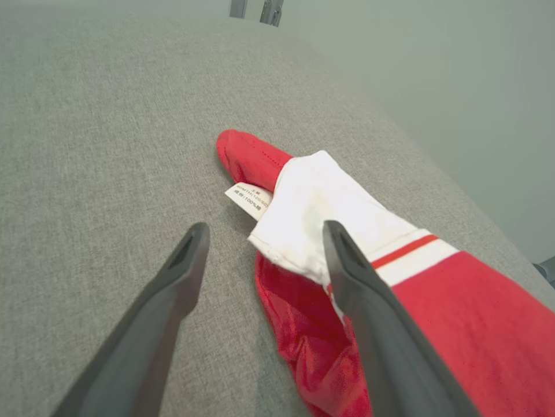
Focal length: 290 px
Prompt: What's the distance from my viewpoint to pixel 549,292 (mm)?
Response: 254mm

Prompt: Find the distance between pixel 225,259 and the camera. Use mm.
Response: 160mm

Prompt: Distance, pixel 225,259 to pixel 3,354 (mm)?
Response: 107mm

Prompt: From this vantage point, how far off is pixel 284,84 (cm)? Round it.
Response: 31cm

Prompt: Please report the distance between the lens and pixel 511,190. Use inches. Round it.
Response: 20in

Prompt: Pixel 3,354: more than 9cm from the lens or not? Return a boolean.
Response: true

